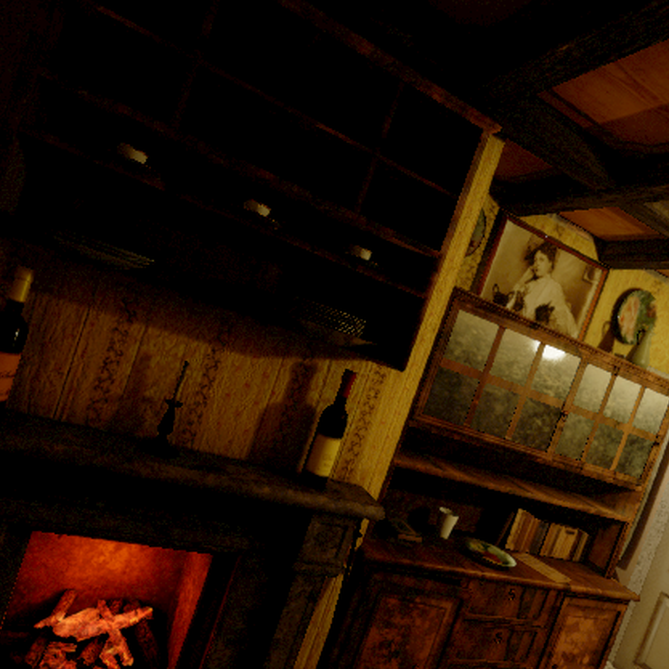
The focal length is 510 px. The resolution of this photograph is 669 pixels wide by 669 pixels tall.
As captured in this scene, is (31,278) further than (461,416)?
No

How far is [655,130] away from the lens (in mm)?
1930

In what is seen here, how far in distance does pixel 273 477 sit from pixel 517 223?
6.66 ft

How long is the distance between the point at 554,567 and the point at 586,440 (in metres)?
0.78

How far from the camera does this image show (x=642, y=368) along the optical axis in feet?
9.27

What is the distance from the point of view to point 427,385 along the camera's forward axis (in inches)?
93.3

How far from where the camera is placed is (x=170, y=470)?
1.68 meters

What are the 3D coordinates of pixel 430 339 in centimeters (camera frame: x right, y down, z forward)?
(42, 3, 223)

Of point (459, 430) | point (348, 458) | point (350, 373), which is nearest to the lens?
point (350, 373)

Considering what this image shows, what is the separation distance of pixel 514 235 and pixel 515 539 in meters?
1.78

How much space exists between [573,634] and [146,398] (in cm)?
266

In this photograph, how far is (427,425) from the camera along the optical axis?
2407 mm

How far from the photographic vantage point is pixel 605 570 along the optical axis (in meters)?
3.03

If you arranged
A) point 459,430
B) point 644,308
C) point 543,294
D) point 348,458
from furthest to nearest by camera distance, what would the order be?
point 644,308, point 543,294, point 459,430, point 348,458

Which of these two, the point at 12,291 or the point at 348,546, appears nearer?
the point at 12,291

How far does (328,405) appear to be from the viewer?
2090 mm

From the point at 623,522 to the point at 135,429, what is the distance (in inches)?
112

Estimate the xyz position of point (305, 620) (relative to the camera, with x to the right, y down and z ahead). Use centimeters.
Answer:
(-12, 116, 202)

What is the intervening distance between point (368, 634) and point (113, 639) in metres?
1.11

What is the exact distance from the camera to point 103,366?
177cm

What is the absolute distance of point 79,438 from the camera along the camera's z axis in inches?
64.9

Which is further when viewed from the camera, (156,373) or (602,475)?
(602,475)

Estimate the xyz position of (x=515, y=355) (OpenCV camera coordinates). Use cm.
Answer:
(89, 11, 250)
